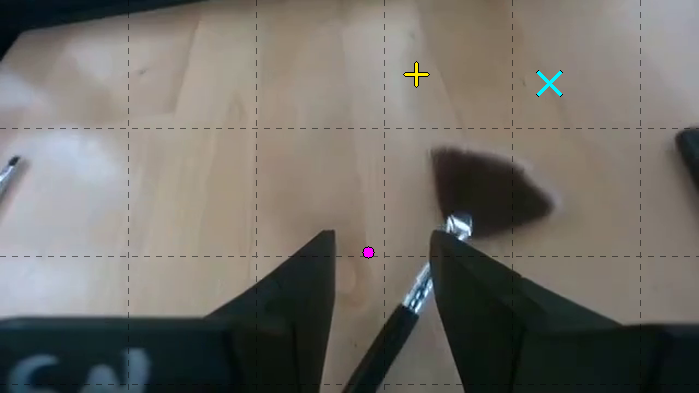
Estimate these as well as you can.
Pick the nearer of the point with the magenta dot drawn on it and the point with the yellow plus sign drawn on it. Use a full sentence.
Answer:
Between the point with the magenta dot drawn on it and the point with the yellow plus sign drawn on it, the one more in the foreground is the point with the magenta dot drawn on it.
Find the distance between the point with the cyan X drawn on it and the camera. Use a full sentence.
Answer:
The point with the cyan X drawn on it appears at a camera distance of 16.4 centimeters.
